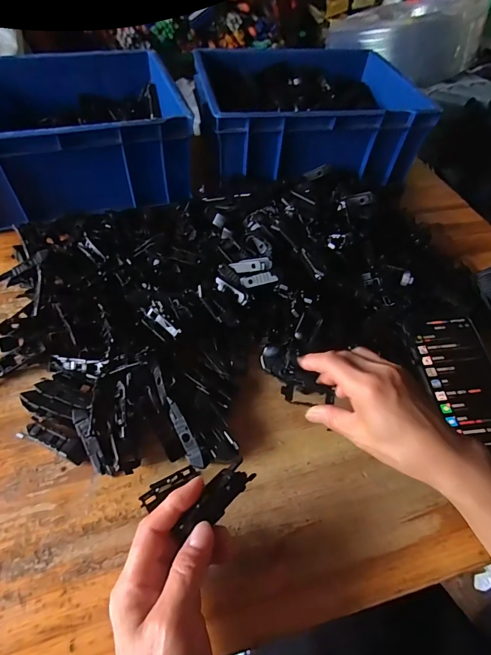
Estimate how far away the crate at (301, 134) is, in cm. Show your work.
Opposite edges: (200, 107), (440, 113)
Actual size ≈ 40.4 cm
Size in pixels = sqrt((440 - 200)^2 + (113 - 107)^2) = 240 px
Focal length ≈ 360 px
Depth = focal length * actual size / size in pixels = 360 * 40.4 / 240 = 60.6 cm
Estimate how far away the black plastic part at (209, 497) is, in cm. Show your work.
Opposite edges: (242, 460), (175, 540)
Actual size ≈ 7.4 cm
Size in pixels = sqrt((242 - 175)^2 + (540 - 460)^2) = 104 px
Depth = focal length * actual size / size in pixels = 360 * 7.4 / 104 = 25.6 cm
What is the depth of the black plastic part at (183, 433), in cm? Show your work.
Opposite edges: (168, 397), (198, 469)
Actual size ≈ 6.8 cm
Size in pixels = sqrt((198 - 168)^2 + (469 - 397)^2) = 78 px
Depth = focal length * actual size / size in pixels = 360 * 6.8 / 78 = 31.4 cm
